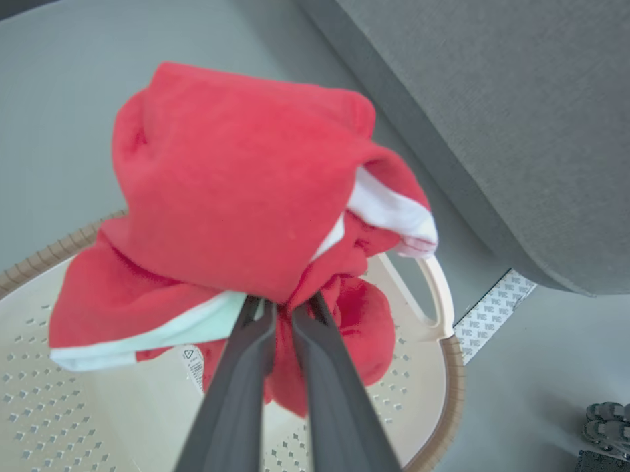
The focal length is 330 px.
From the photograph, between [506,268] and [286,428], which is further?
[506,268]

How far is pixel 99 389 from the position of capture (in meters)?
0.252

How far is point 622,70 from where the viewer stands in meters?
0.216

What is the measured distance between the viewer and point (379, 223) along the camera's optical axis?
0.348 feet

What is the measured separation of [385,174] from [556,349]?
526mm

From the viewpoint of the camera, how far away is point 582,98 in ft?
0.780

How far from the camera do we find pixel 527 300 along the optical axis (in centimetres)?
48.9

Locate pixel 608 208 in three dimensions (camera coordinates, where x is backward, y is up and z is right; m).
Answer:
(-0.264, 0.020, 0.220)

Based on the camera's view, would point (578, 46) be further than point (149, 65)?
No

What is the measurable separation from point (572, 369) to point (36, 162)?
0.738 metres

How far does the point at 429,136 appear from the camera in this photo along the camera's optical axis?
1.141 feet

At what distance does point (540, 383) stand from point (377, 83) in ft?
1.454

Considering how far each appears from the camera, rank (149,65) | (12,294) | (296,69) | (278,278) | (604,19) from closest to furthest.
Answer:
(278,278) → (12,294) → (604,19) → (149,65) → (296,69)

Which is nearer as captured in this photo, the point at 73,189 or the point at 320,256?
the point at 320,256

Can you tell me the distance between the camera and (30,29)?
359 millimetres

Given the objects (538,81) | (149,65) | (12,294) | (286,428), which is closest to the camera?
(12,294)

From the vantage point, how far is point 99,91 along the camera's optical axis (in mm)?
368

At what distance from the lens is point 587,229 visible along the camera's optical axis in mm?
284

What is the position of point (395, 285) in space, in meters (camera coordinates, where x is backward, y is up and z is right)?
(-0.255, -0.038, 0.060)

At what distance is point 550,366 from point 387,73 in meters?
0.445

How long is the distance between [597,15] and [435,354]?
0.237 metres

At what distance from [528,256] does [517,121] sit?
138 mm

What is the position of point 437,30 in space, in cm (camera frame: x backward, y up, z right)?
(-28.1, 16.7, 9.9)
